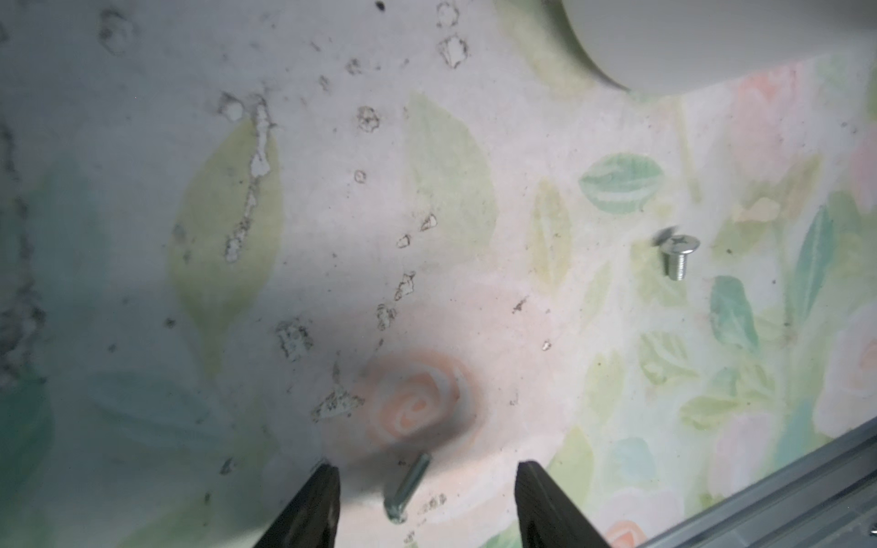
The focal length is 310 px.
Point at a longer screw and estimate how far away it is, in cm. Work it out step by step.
Position in the image: (394, 505)
Endpoints: (390, 520), (417, 457)
Span in pixels = √((417 − 390)² + (520 − 457)²) = 69 px
Real span ≈ 2.4 cm
Depth = focal length × real span ÷ span in pixels = 310 × 2.4 ÷ 69 = 10.8 cm
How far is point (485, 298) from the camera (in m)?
0.106
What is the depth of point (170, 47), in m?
0.072
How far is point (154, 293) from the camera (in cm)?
8.0
